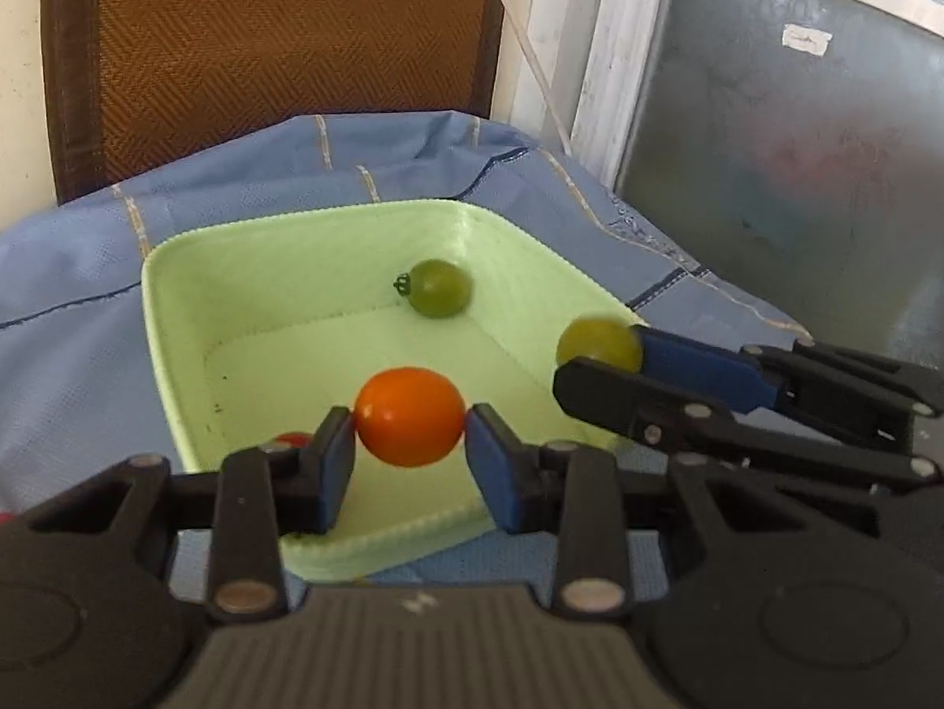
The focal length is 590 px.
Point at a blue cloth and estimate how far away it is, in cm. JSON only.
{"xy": [8, 355], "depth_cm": 23.1}
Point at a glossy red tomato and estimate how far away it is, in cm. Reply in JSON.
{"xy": [410, 416], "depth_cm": 14.1}
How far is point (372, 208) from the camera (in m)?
0.288
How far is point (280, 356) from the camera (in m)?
0.262
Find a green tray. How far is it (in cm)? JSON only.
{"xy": [270, 319], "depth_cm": 27.4}
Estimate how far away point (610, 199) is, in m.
0.450
